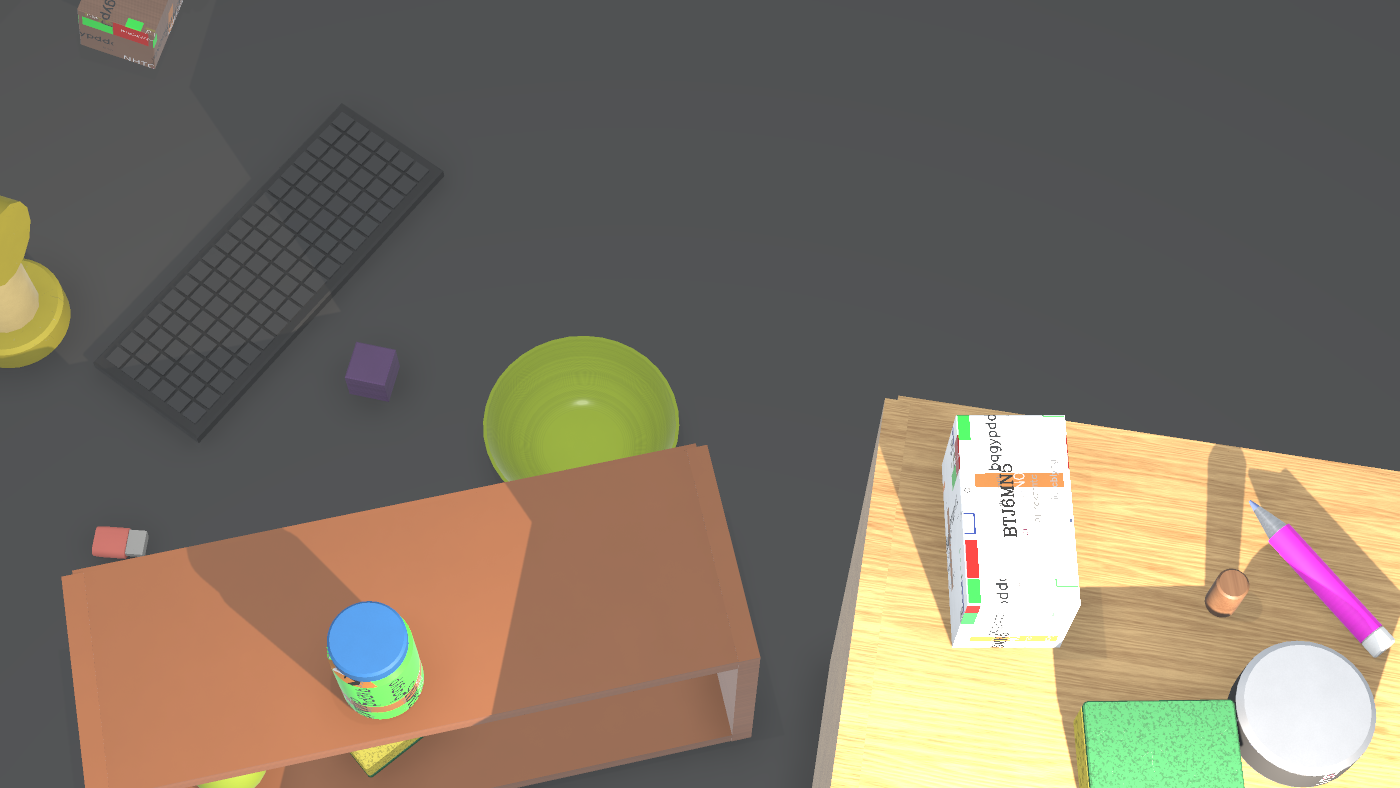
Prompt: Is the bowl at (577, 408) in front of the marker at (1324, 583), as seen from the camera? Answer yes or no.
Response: no

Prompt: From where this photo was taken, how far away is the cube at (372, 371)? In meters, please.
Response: 2.04 meters

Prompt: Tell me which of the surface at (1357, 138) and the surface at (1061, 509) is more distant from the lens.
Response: the surface at (1357, 138)

